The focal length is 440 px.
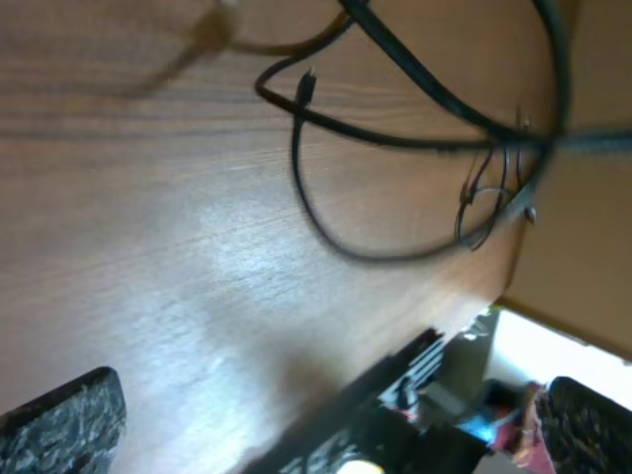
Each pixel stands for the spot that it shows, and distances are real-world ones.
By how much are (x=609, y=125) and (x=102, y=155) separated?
0.81 metres

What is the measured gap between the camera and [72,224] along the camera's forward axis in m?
0.23

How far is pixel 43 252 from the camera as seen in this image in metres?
0.23

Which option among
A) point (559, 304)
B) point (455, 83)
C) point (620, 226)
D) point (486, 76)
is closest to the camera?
point (455, 83)

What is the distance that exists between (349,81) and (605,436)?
325 millimetres

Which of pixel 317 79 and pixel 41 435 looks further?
pixel 317 79

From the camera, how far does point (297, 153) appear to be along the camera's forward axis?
33.6 centimetres

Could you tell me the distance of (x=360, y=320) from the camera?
48.3 centimetres

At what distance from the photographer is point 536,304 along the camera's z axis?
0.88 m

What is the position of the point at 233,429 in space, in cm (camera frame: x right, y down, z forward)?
(-7.1, 16.7, 38.2)

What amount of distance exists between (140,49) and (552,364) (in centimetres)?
278.7

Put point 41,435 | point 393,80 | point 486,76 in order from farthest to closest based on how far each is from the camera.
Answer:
point 486,76
point 393,80
point 41,435

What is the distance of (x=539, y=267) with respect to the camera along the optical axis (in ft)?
2.84

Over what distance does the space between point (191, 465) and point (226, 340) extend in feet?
0.36

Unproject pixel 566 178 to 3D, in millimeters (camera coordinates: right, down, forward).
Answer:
(474, -112, 802)

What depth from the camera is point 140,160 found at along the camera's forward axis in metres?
0.25

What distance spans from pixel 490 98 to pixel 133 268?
1.587ft

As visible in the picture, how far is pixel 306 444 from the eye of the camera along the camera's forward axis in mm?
458

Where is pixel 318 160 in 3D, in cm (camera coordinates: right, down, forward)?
(0.3, -6.2, 35.6)

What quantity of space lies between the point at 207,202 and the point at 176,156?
0.04 metres

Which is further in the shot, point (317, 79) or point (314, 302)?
point (314, 302)

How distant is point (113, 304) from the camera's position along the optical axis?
0.870 feet

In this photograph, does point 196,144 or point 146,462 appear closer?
point 196,144
